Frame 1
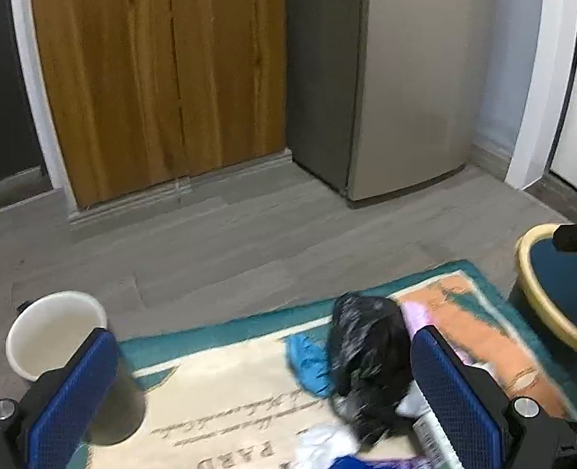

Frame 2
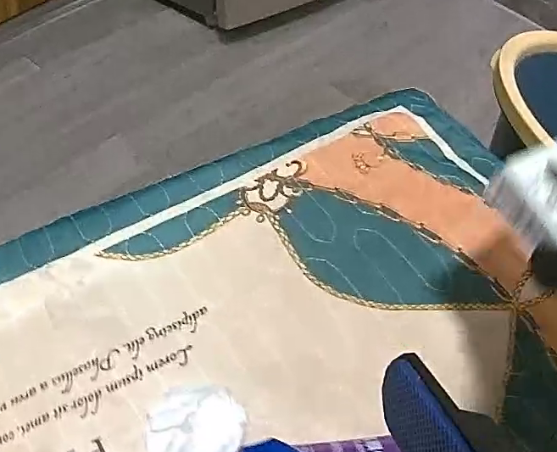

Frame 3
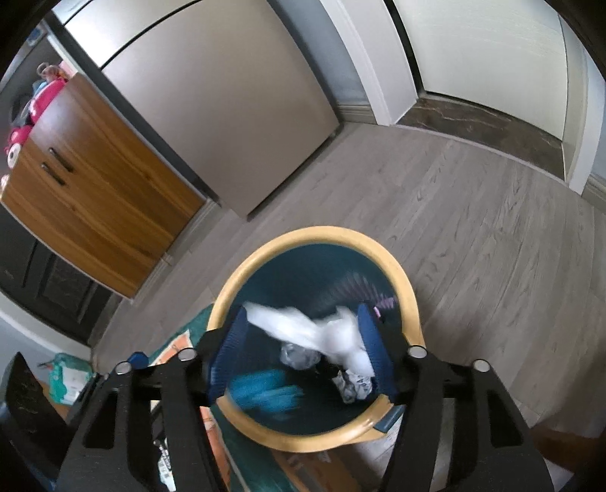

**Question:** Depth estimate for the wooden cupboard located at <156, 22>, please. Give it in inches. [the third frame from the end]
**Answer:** 25.4 in

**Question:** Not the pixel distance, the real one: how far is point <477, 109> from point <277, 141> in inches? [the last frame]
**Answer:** 32.7 in

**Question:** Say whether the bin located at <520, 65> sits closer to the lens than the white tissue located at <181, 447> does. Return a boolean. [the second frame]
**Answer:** False

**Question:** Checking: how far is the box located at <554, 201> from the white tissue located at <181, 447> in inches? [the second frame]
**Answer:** 7.6 in

